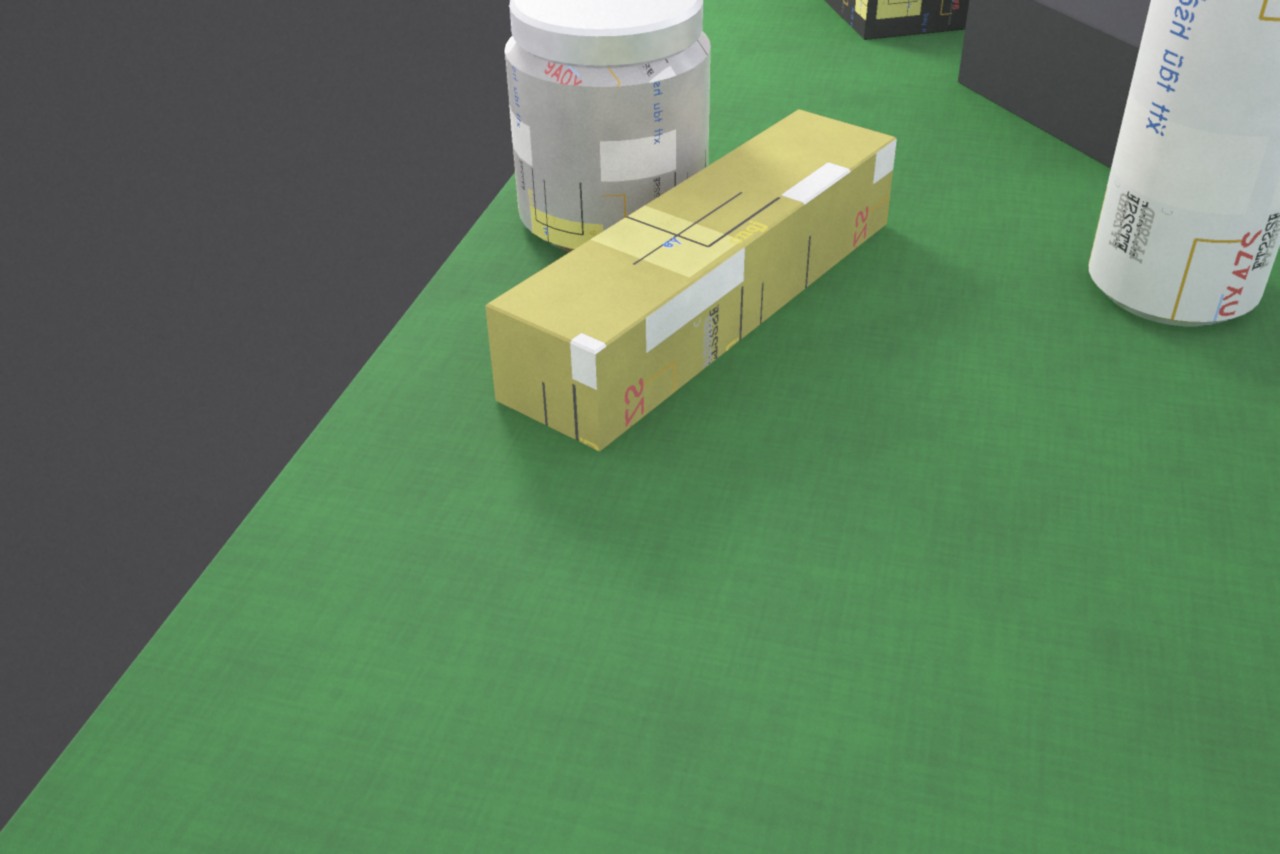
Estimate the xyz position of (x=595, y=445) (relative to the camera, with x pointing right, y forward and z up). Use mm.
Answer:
(-15, 414, -6)

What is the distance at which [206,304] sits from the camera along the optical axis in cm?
226.2

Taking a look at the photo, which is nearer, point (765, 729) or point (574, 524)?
point (765, 729)

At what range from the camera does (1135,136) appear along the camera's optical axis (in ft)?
1.449

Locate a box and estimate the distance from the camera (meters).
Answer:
(686, 276), 0.424 meters

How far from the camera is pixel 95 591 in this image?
1.691 meters

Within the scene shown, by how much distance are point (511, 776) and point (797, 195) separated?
25.1cm

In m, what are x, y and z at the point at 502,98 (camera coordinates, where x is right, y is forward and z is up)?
(-0.327, 2.966, 0.781)

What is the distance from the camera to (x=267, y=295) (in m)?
2.283

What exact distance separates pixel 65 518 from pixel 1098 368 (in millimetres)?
1695

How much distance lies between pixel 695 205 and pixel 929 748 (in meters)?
0.226

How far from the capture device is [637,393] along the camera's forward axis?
41.9 centimetres

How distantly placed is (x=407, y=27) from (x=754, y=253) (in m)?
3.139

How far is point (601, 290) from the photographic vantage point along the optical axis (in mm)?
418

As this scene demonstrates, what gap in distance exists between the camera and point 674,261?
432mm

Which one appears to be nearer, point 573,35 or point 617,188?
point 573,35

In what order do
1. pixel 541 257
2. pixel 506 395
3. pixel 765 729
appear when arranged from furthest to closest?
pixel 541 257 → pixel 506 395 → pixel 765 729

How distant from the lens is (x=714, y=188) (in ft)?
1.556
